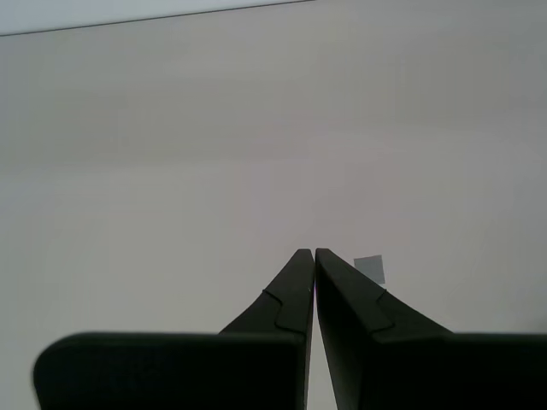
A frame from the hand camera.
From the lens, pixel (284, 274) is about 3.2 in away.
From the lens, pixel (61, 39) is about 13.3 in away.
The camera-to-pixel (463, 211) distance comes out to 10.9 in.
